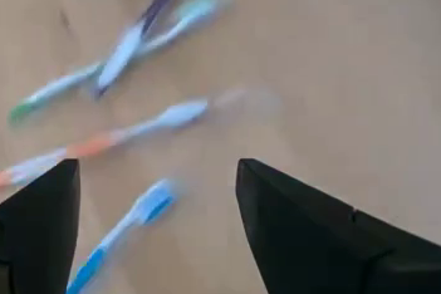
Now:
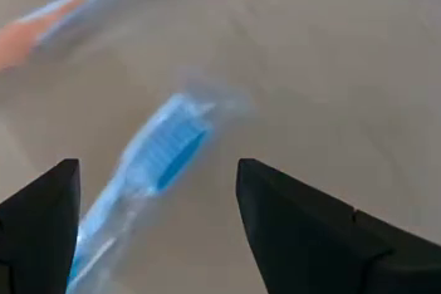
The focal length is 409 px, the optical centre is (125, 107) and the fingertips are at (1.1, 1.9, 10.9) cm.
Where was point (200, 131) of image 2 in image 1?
[169, 196]
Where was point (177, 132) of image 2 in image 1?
[158, 195]
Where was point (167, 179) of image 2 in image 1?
[151, 217]
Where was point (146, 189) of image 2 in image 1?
[140, 220]
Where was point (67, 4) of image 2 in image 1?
[124, 134]
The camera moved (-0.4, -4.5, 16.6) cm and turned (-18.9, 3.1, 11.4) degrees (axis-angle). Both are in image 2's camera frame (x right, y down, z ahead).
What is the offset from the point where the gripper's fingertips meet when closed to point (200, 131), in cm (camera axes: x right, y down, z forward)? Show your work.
Same point in image 1: (169, 196)
Lens distortion: small
Without the rotation = (169, 196) rotated by (18.9, -3.1, -11.4) degrees = (149, 52)
Parallax in y = 52 - 131 = -79 px
Pixels from centre = 52 - 107 = -55 px
Depth = (focal length * move down - pixels from centre * move ahead) / parallax = (409 * (-4.5) - (-55) * 16.6) / (-79) = (-1840.5 - (-913)) / (-79) = -927.5 / (-79) = 11.7 cm
Right of the camera = (x - centre x) * depth / focal length = (200 - 125) * 11.7 / 409 = 2.1 cm
Down from the camera = (y - centre y) * depth / focal length = (131 - 107) * 11.7 / 409 = 0.7 cm
From the fingertips = (right, down, depth) - fingertips = (2.1, 0.7, 11.7) - (1.1, 1.9, 10.9) = (1.0, -1.2, 0.8) cm
If I closed now, would that point be between the fingertips? maybe
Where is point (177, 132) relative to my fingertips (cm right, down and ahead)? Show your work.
Same point in image 1: (158, 195)
Lens distortion: small
Without the rotation = (158, 195) rotated by (18.9, -3.1, -11.4) degrees = (139, 53)
Parallax in y = 53 - 132 = -79 px
Pixels from centre = 53 - 107 = -54 px
Depth = (focal length * move down - pixels from centre * move ahead) / parallax = (409 * (-4.5) - (-54) * 16.6) / (-79) = (-1840.5 - (-896.4)) / (-79) = -944.1 / (-79) = 12.0 cm
Right of the camera = (x - centre x) * depth / focal length = (177 - 125) * 12.0 / 409 = 1.5 cm
Down from the camera = (y - centre y) * depth / focal length = (132 - 107) * 12.0 / 409 = 0.7 cm
From the fingertips = (right, down, depth) - fingertips = (1.5, 0.7, 12.0) - (1.1, 1.9, 10.9) = (0.4, -1.2, 1.1) cm
If I closed now, would that point be between the fingertips? maybe
